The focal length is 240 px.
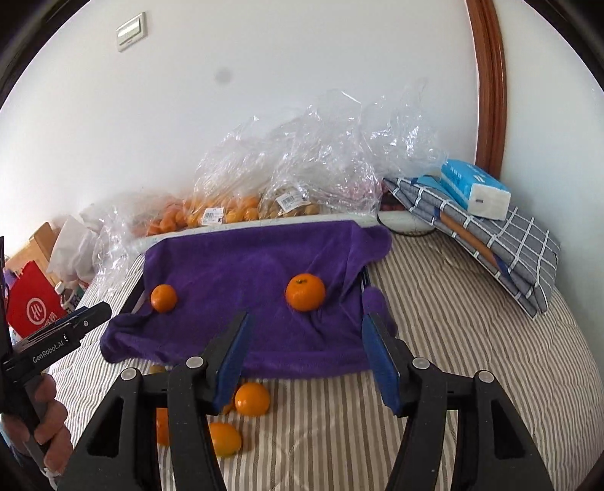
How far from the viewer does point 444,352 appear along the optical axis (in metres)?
0.19

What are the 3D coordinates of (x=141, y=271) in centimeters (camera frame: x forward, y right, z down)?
(37.5, -31.2, 4.6)

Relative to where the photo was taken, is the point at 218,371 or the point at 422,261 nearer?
the point at 218,371

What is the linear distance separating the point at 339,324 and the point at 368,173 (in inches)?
8.64

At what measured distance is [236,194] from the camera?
441mm

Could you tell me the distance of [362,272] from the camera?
0.27m

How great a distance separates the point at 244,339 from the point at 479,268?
1.099 feet

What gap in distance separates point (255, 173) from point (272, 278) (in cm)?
24.1

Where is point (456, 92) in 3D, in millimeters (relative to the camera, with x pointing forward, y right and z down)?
(362, 348, -356)

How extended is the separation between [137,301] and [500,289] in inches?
20.58

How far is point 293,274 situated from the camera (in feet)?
0.99

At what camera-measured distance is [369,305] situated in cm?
22.5

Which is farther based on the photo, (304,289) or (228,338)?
(304,289)

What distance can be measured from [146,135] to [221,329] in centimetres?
47.7

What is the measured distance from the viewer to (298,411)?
173mm

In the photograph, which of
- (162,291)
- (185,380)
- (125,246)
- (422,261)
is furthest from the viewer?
(125,246)

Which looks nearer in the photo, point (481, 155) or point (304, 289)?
point (304, 289)

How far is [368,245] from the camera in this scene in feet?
0.97

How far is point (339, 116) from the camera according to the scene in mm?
318

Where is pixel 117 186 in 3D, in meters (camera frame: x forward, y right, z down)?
(0.482, -0.504, -0.169)

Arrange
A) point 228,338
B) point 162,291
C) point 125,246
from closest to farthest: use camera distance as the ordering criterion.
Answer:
point 228,338 → point 162,291 → point 125,246

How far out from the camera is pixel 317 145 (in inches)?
15.49

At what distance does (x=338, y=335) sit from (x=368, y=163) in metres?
0.24
